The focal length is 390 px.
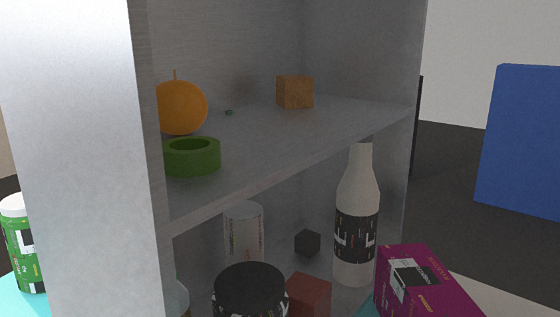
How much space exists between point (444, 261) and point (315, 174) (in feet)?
5.232

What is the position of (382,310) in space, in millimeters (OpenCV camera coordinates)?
(135, 199, 510)

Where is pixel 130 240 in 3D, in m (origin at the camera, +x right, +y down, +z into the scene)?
(-0.092, 0.050, 0.238)

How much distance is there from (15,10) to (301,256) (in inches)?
20.04

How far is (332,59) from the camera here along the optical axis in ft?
1.958

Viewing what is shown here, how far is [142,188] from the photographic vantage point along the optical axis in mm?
213

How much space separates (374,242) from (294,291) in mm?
146

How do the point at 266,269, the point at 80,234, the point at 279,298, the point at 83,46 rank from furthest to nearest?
the point at 266,269
the point at 279,298
the point at 80,234
the point at 83,46

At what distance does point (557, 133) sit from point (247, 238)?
2.409 metres

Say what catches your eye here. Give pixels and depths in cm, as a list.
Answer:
- block [308,297]: 46.4 cm
- jar [250,292]: 39.6 cm
- bottle [356,218]: 52.7 cm

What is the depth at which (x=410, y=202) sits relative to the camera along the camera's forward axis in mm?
2630

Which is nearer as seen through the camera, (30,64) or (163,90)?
(30,64)

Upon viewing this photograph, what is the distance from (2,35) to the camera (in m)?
0.271

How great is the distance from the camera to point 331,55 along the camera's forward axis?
596 millimetres

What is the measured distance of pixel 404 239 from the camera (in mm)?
2177

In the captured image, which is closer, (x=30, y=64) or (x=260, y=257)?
(x=30, y=64)

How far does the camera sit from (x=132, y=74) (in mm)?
190

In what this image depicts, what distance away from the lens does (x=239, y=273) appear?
1.400 feet
